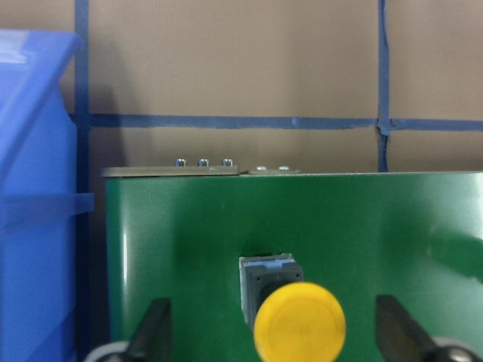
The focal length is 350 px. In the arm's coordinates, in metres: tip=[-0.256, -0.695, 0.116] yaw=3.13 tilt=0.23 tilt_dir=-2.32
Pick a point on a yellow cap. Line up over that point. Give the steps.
Yellow cap: at (299, 322)
Going straight down, the gripper lands at: (270, 307)
Offset right in the image: about 0.009 m
Offset up in the image: about -0.002 m
Image right, in the arm's axes = (cos(yaw), sin(yaw)) = (cos(3.13), sin(3.13)) = (-1.000, 0.012)
Image up, in the arm's axes = (-sin(yaw), cos(yaw)) = (-0.012, -1.000)
Move = offset right * image right + offset up * image up = 0.009 * (-1.000, 0.012) + (-0.002) * (-0.012, -1.000) = (-0.009, 0.002) m
Goal = tip + move = (-0.256, -0.695) + (-0.009, 0.002) = (-0.265, -0.693) m
Distance to move = sqrt((-0.009)^2 + 0.002^2) = 0.009 m
Lined up already (within 0.02 m)? 0.009 < 0.02, so yes
